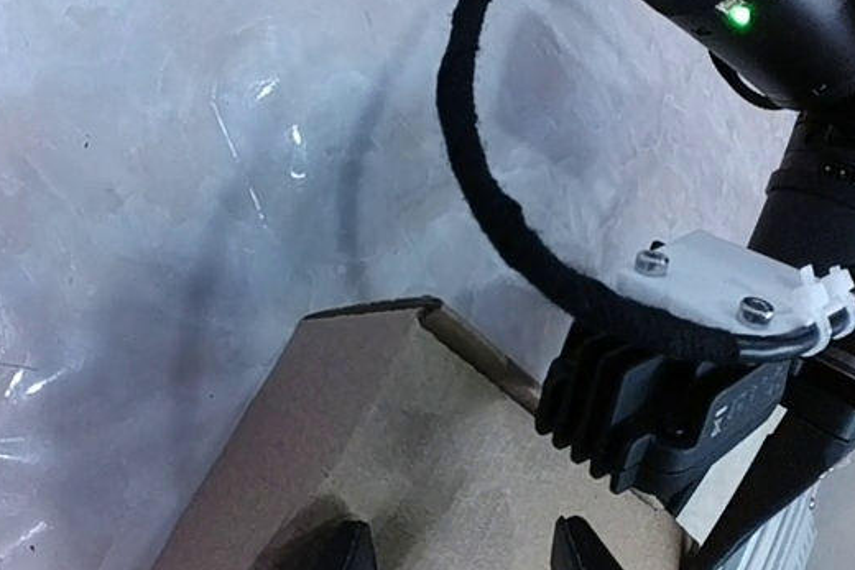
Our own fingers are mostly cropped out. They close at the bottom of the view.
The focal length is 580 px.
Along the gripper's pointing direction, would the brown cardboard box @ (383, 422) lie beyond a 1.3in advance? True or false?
False.
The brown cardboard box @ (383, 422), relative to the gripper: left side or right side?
Left.
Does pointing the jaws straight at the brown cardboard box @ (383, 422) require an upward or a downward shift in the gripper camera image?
Up.
